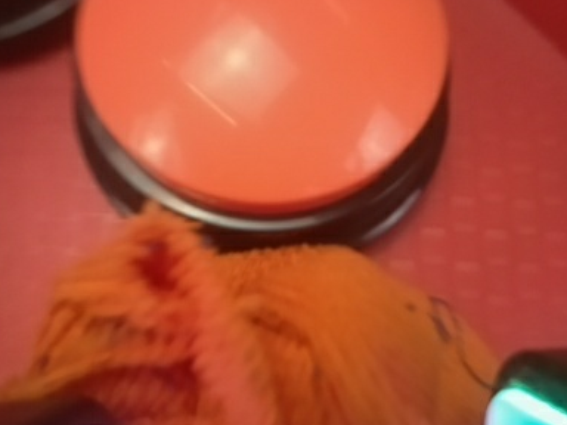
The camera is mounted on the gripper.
[request] 0.05 m: is the surface at x=11, y=230 farther than that from the camera? (yes/no)
[reply] Yes
[request] 0.06 m: is the surface at x=372, y=168 farther than that from the camera? (yes/no)
[reply] Yes
[request] 0.21 m: is the surface at x=443, y=0 farther than that from the camera? (yes/no)
[reply] No
